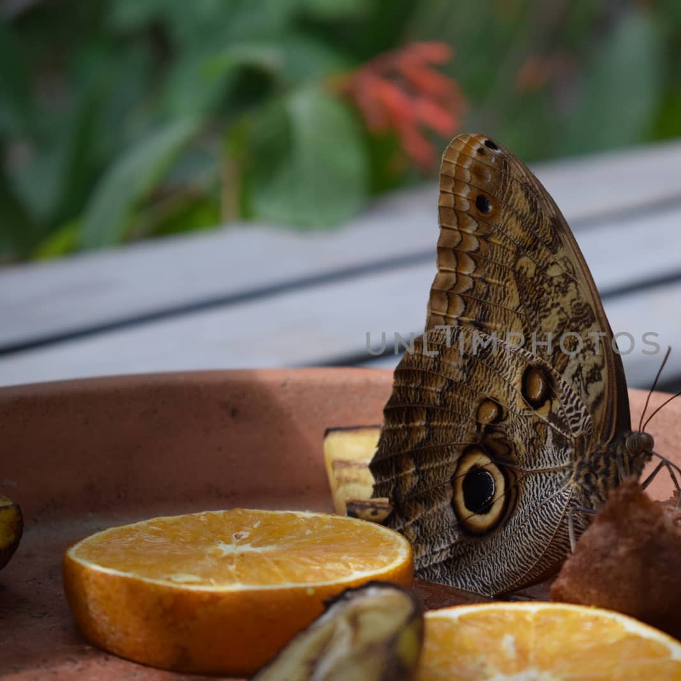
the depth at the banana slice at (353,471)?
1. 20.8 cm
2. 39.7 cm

2. 39.7 cm

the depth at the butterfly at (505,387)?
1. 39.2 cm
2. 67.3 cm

1. 39.2 cm

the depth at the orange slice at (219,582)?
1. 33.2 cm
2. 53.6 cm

1. 33.2 cm

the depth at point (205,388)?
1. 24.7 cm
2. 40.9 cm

2. 40.9 cm

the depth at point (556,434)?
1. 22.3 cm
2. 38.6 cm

2. 38.6 cm

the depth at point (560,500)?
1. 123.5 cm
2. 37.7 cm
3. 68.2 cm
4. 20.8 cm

2. 37.7 cm

